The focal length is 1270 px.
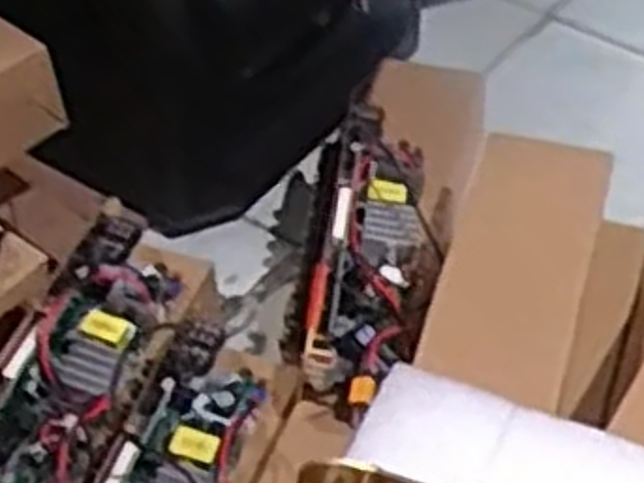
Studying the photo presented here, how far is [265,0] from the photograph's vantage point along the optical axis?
3.619 ft

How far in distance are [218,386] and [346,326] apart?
0.093 metres

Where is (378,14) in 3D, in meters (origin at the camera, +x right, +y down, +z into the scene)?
(0.050, -0.199, 1.122)

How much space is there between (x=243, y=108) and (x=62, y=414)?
15.56 inches

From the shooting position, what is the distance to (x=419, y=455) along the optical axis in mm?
517

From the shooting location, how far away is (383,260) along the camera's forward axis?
895 mm

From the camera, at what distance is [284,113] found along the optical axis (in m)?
1.144

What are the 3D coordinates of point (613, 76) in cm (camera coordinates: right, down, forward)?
(26.7, -15.1, 116.2)

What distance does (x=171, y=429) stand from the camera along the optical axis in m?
0.785

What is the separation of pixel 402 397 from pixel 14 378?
0.361 meters

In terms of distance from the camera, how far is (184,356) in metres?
0.820

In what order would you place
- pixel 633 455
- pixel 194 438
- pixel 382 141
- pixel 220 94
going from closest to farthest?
pixel 633 455, pixel 194 438, pixel 382 141, pixel 220 94

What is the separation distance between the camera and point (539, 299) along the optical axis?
0.793 meters

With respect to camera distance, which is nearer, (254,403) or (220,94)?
(254,403)

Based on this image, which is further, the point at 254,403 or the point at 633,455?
the point at 254,403

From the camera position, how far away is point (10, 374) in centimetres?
81.3

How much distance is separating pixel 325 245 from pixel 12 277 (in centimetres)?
20.7

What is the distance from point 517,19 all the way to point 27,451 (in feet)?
2.069

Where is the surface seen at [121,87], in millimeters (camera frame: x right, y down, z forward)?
(-169, -129, 1081)

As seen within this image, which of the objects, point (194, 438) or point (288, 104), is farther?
point (288, 104)

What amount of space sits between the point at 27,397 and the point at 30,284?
0.255ft

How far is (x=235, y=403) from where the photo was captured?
82.5cm

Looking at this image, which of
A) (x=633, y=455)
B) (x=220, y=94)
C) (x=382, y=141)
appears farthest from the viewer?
(x=220, y=94)
